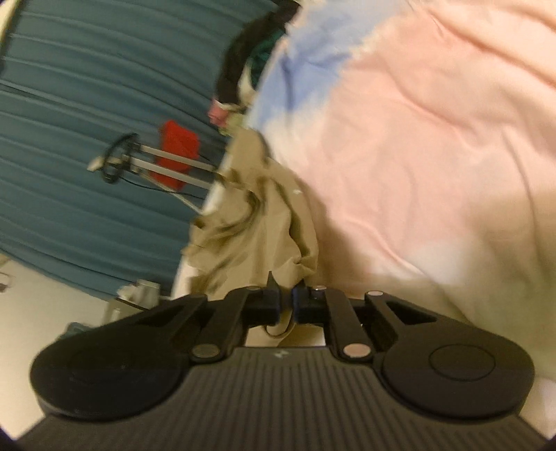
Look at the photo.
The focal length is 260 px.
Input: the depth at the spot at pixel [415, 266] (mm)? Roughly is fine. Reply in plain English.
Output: Seen from the camera, the spot at pixel [415, 266] lies at a depth of 143 mm.
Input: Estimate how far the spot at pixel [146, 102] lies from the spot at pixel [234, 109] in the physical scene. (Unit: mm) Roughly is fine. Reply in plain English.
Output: Between the spot at pixel [234, 109] and the spot at pixel [146, 102], the distance is 592 mm.
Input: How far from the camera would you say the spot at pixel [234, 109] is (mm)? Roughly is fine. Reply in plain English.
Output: Measured from the camera, the spot at pixel [234, 109] is 1177 mm away.
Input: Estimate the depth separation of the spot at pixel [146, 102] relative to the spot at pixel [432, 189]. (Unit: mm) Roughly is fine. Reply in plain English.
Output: The spot at pixel [146, 102] is more remote from the camera than the spot at pixel [432, 189] by 1118 mm.
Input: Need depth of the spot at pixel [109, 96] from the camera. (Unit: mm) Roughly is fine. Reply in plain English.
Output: Measured from the camera, the spot at pixel [109, 96] is 1162 mm away.
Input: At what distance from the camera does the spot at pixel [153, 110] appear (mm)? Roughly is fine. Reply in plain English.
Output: The spot at pixel [153, 110] appears at a camera distance of 1299 mm.
